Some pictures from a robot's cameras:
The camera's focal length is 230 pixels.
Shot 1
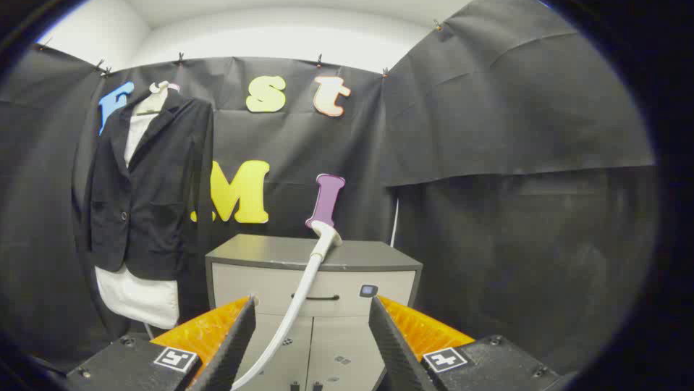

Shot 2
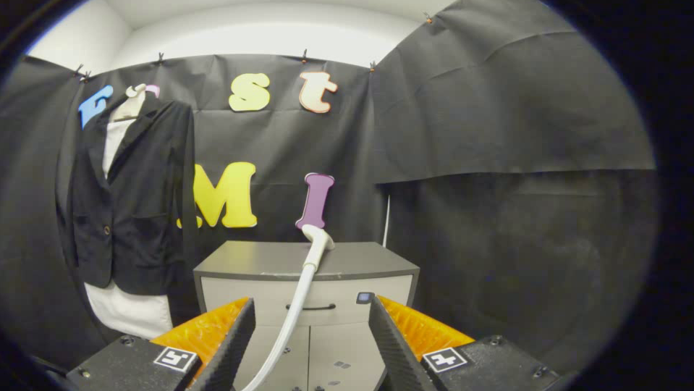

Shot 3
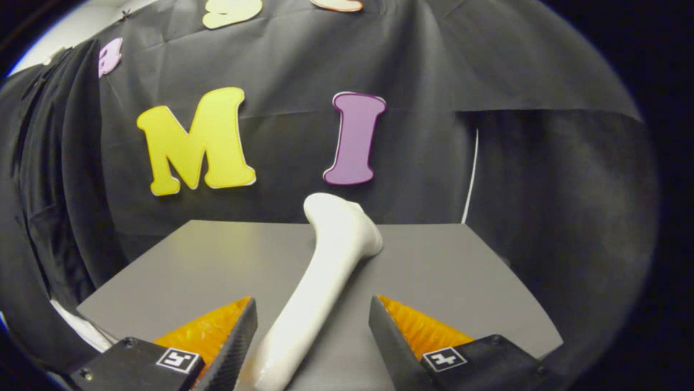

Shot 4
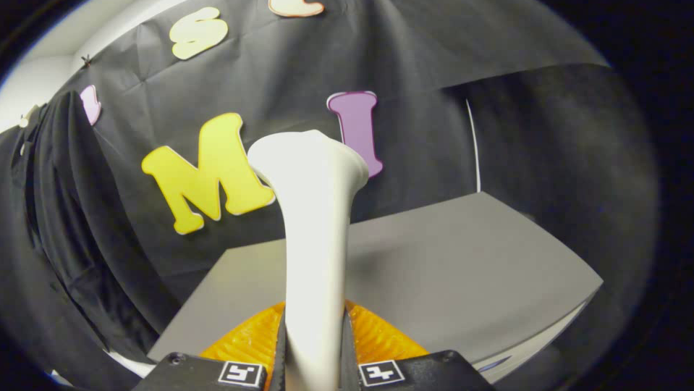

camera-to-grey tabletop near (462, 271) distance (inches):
8
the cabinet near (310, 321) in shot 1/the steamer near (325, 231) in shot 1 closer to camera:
cabinet
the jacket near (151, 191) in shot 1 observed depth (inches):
18
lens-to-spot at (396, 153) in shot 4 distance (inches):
25
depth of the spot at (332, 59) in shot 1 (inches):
43
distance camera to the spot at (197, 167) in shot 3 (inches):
21
